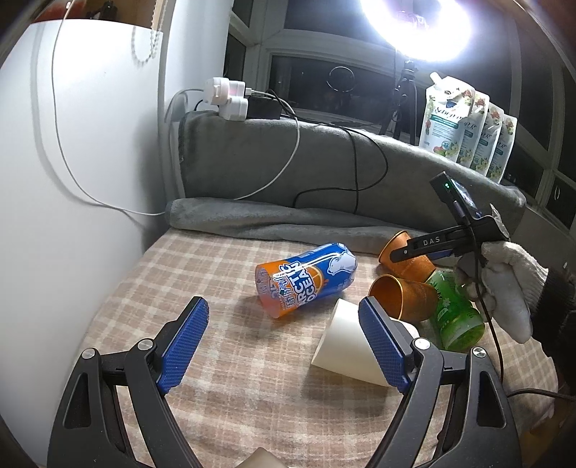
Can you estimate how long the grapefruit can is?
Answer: 13.0 cm
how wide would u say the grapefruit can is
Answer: 5.5 cm
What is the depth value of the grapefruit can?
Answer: 23.1 cm
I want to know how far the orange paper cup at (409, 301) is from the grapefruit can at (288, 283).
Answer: 14.0 cm
